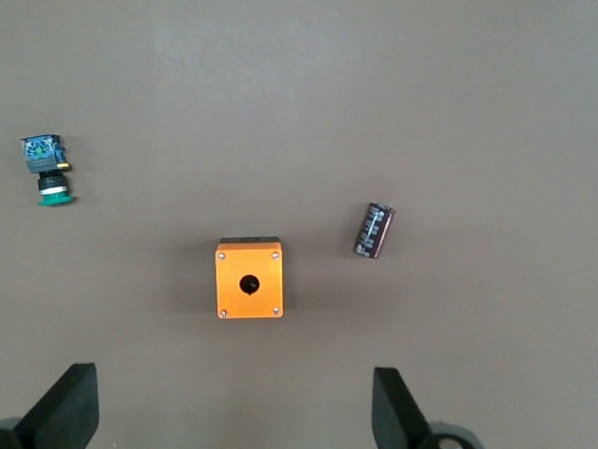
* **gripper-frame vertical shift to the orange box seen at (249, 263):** 41 mm down
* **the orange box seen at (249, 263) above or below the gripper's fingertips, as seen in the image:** above
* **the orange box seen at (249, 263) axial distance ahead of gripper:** 347 mm
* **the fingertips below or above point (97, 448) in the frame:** above
